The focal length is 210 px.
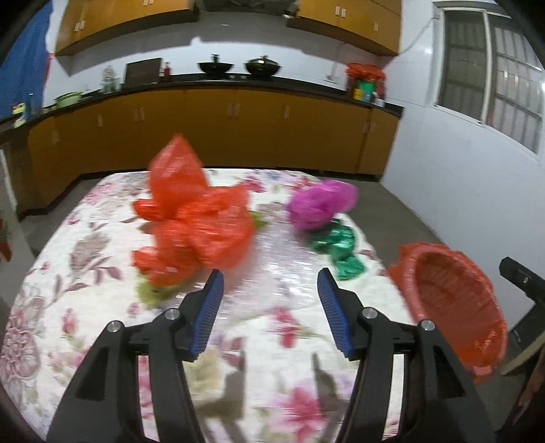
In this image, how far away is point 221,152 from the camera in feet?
5.17

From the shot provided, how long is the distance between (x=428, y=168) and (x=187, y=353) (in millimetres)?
1934

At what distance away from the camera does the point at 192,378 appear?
0.426 feet

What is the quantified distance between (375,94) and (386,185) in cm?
97.5

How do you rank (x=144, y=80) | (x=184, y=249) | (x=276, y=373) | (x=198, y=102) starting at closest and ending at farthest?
(x=276, y=373), (x=184, y=249), (x=198, y=102), (x=144, y=80)

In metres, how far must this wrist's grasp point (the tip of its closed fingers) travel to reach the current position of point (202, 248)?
0.07

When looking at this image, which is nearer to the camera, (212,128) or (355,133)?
(212,128)

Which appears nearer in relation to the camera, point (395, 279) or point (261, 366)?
point (261, 366)

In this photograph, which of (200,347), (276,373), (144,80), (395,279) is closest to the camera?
(200,347)

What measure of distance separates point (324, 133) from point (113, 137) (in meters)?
1.80

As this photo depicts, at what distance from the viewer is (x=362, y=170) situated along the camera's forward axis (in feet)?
6.20

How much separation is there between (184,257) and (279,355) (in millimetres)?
124

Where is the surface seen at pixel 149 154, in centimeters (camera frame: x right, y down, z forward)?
(-99.7, -55.3, 144.4)

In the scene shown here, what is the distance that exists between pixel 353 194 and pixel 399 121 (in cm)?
201.3

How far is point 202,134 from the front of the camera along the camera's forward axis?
1456 millimetres

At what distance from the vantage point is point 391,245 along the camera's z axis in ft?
3.79

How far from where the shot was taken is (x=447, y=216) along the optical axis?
3.900 feet

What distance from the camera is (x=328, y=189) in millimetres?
250

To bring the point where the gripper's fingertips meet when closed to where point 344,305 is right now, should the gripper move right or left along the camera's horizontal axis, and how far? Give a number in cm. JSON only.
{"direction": "right", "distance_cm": 3.3}

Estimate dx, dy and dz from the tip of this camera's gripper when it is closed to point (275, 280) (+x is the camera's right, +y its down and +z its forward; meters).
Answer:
(0.005, 0.032, 0.105)

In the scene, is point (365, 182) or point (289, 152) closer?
point (289, 152)

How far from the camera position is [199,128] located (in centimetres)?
142.3

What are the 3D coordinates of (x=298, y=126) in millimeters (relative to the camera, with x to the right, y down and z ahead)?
(216, -771, 1548)

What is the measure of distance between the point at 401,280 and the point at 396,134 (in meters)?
2.02

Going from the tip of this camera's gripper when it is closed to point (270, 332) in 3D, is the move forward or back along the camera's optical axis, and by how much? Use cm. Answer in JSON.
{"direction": "forward", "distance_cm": 5.0}

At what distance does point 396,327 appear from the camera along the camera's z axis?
65mm

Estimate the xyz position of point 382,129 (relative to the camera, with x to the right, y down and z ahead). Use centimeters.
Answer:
(105.6, -87.9, 164.1)
